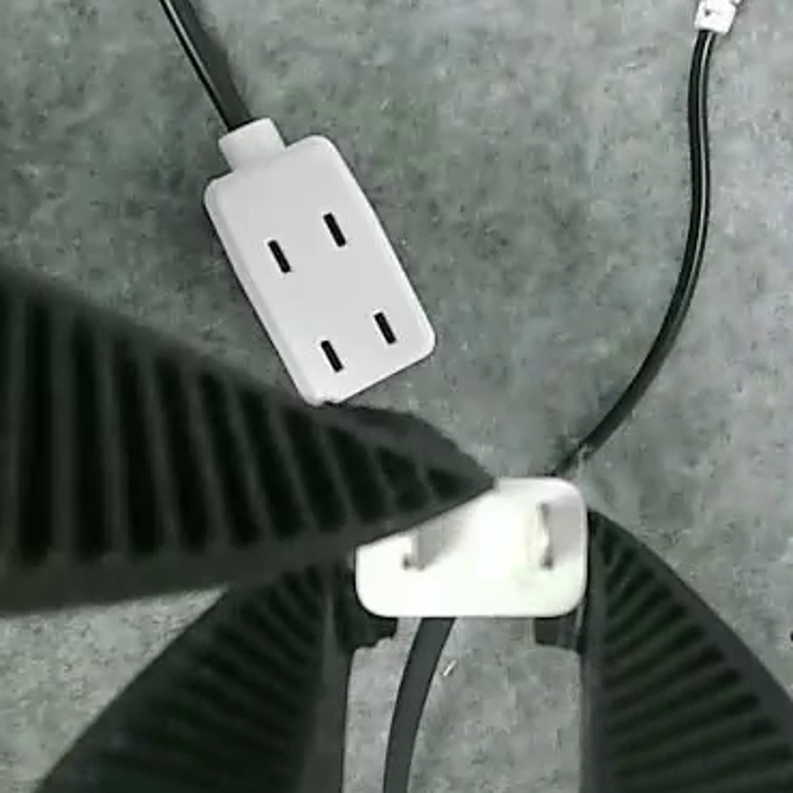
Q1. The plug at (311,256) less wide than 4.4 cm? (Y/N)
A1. Y.

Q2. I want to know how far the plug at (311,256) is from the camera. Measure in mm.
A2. 190 mm or so.

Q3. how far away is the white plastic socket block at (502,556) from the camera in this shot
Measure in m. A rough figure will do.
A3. The camera is 0.11 m from the white plastic socket block at (502,556).

